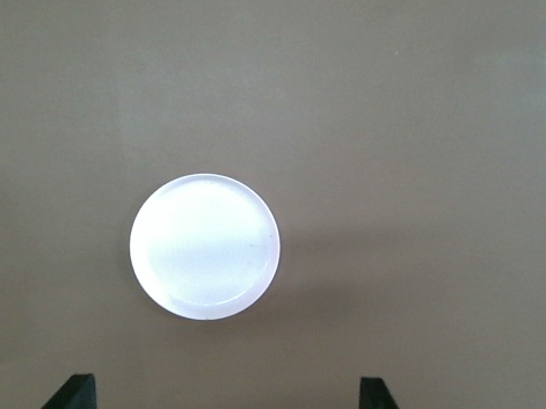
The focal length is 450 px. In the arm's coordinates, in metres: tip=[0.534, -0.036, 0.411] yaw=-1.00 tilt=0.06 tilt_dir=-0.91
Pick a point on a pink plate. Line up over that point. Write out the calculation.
Pink plate: pixel (205, 245)
Going straight down, the gripper lands at: (232, 235)
Error right in the picture ≈ -0.035 m
Error up in the picture ≈ -0.012 m
Picture right, in the arm's axes = (cos(yaw), sin(yaw)) = (cos(-1.00), sin(-1.00)) = (0.540, -0.841)
Picture up, in the arm's axes = (-sin(yaw), cos(yaw)) = (0.841, 0.540)
Move = error right × picture right + error up × picture up = -0.035 × (0.540, -0.841) + (-0.012) × (0.841, 0.540) = (-0.029, 0.023) m
Goal = tip + move = (0.534, -0.036) + (-0.029, 0.023) = (0.505, -0.013) m
Length of the move = √((-0.029)² + 0.023²) = 0.037 m
Lined up already (within 0.02 m)? 0.037 ≥ 0.02, so no
